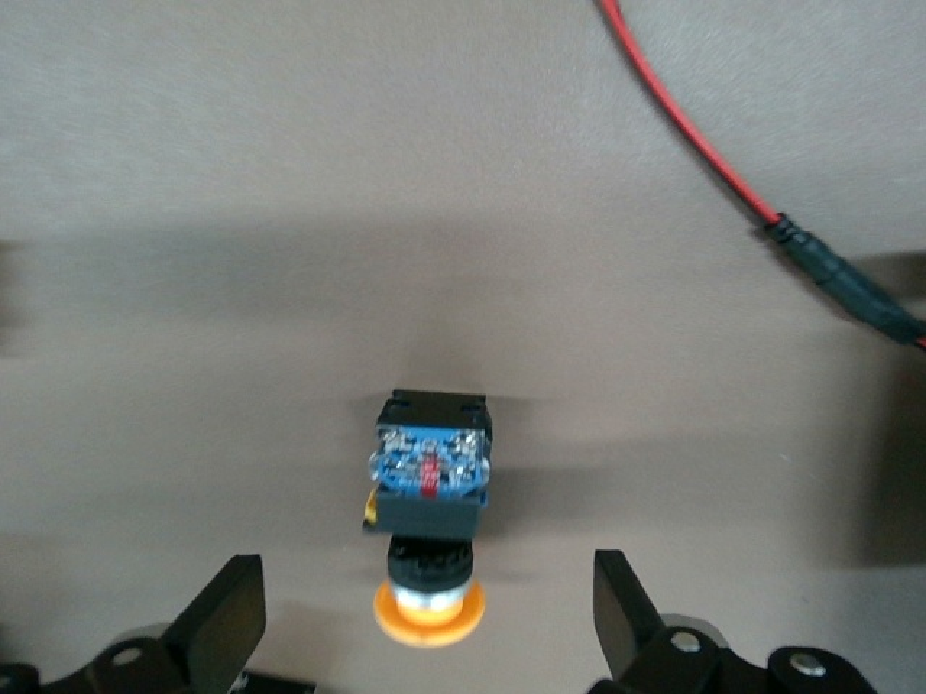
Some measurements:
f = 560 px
The yellow-capped button seen at <428, 487> is how far from the camera? Roughly is fine. -> about 7 inches
camera image wise should i go up or down to be aiming at the yellow-capped button seen at <428, 487> -> up
